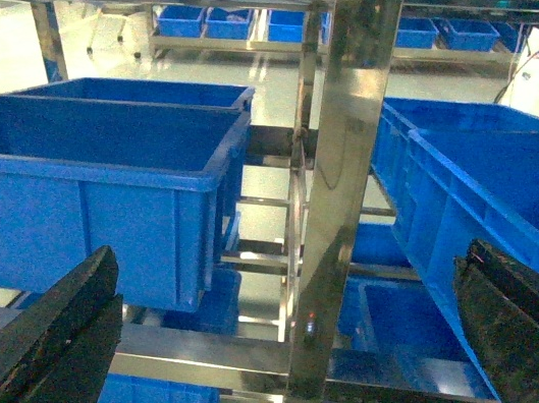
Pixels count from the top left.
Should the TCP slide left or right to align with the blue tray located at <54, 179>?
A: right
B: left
B

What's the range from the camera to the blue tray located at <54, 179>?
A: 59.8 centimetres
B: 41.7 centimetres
B

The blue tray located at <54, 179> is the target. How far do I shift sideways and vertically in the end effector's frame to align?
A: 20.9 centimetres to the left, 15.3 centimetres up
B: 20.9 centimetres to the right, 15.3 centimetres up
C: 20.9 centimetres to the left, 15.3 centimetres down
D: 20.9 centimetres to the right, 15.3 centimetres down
C

